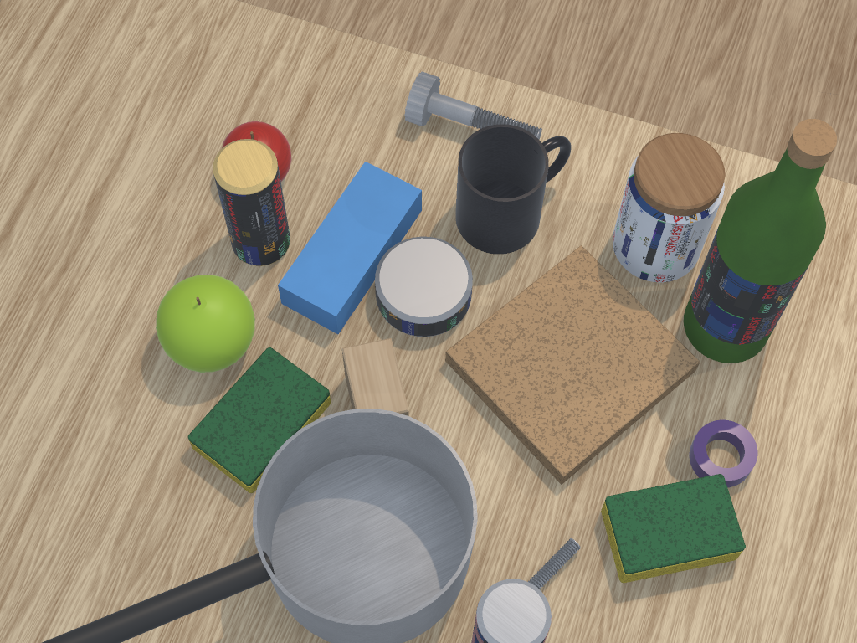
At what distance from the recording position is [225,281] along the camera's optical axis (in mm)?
1167

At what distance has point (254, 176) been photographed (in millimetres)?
1129

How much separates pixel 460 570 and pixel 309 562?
0.154 m

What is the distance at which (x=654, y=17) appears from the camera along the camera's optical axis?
213.5cm

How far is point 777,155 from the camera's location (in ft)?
6.662

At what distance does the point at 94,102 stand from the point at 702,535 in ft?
2.260

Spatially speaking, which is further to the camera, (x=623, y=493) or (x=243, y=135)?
(x=243, y=135)

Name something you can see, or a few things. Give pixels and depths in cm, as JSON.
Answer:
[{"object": "box", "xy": [571, 363], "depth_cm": 118.2}, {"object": "sponge", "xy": [672, 528], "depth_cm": 110.9}]

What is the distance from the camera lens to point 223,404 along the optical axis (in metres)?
1.160

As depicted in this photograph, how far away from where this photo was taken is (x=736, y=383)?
120.0 cm

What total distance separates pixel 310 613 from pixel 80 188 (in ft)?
1.588

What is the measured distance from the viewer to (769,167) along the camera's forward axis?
1293mm

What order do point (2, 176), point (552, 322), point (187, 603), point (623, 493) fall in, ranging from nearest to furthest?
1. point (187, 603)
2. point (623, 493)
3. point (552, 322)
4. point (2, 176)

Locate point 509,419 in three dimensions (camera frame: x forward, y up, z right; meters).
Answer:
(1.163, -0.082, 0.068)

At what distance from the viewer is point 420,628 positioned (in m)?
1.082

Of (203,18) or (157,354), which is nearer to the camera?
(157,354)

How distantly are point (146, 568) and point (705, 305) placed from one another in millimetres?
507

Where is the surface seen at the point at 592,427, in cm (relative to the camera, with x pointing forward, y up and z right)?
(115.7, -8.8, 13.6)
